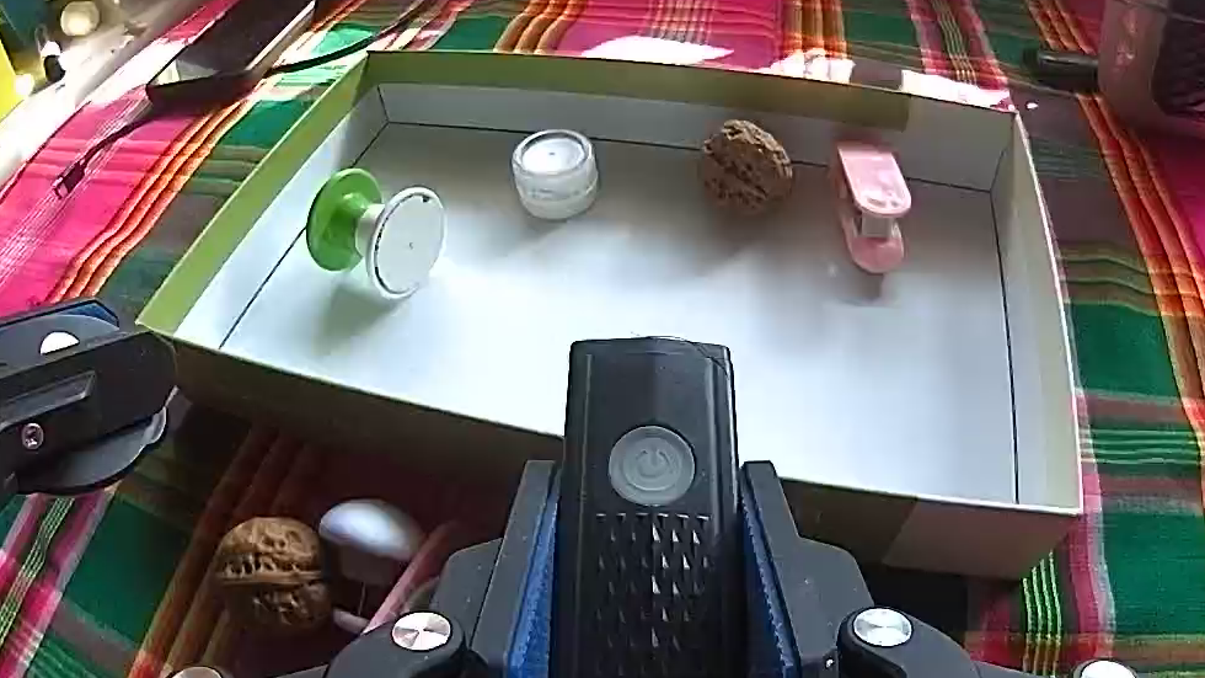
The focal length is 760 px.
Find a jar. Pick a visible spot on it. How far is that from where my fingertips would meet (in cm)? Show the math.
Where the fingertips would meet: pixel (646, 503), depth ≈ 12.9 cm
Jar: pixel (557, 175), depth ≈ 23.7 cm
Ahead = object depth − fingertip depth = 23.7 − 12.9 = 10.8 cm
Right of the fingertips ≈ -2.7 cm
Down from the fingertips ≈ -7.4 cm
Total distance = √(ahead² + right² + down²) = √(10.8² + (-2.7)² + (-7.4)²) = 13.4 cm
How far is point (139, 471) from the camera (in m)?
0.19
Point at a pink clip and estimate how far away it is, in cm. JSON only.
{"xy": [874, 203], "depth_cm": 20.9}
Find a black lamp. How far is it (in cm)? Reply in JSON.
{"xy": [647, 529], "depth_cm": 10.4}
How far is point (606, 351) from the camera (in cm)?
12.2
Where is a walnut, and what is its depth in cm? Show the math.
Location: (745, 166)
Edge pixels: (709, 134), (778, 204)
Apparent span = √((778 − 709)² + (204 − 134)²) = 98 px
True span ≈ 3.0 cm
Depth = focal length × true span / apparent span = 760 × 3.0 / 98 = 23.3 cm
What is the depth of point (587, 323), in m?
0.22
